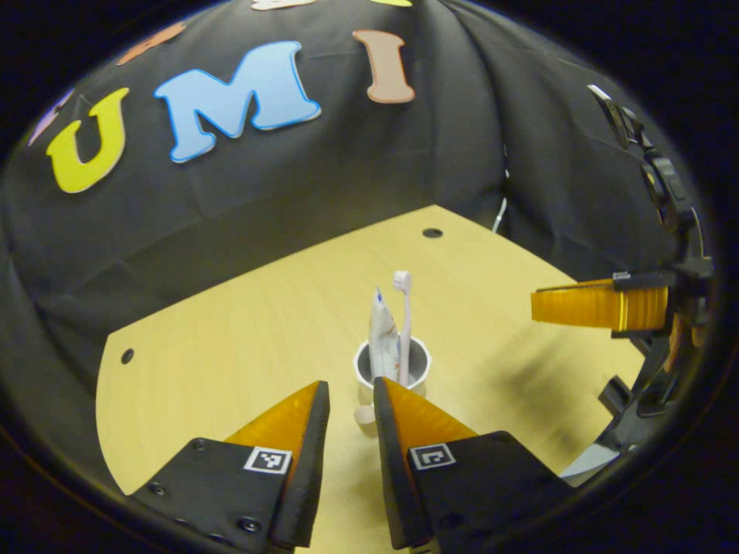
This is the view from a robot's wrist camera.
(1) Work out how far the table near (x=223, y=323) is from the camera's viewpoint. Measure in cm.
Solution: 46.5 centimeters
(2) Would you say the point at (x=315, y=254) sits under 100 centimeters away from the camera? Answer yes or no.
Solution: yes
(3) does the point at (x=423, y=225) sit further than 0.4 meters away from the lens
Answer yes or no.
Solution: yes
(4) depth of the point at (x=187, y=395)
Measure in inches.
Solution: 12.5 inches
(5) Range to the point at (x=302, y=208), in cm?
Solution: 58.7 centimeters
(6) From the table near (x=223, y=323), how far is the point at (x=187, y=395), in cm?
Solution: 20.7 centimeters
